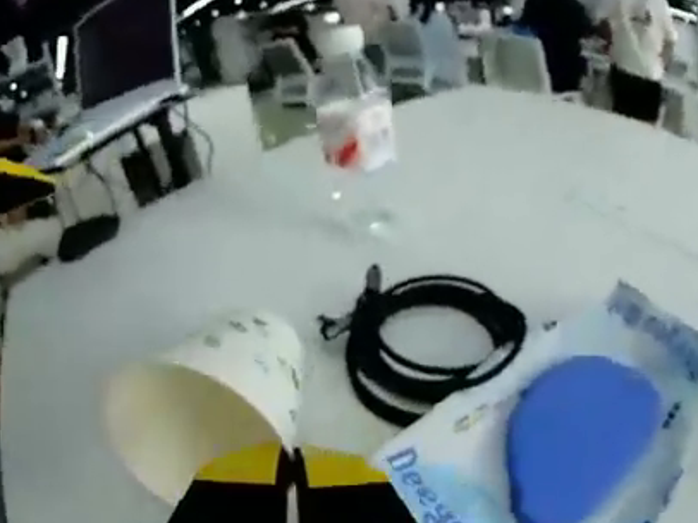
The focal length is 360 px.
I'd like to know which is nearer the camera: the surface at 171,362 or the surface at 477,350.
The surface at 171,362
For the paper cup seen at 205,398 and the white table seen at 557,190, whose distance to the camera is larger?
The white table
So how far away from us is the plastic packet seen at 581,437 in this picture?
13.0 centimetres
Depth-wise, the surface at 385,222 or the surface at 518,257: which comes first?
The surface at 518,257
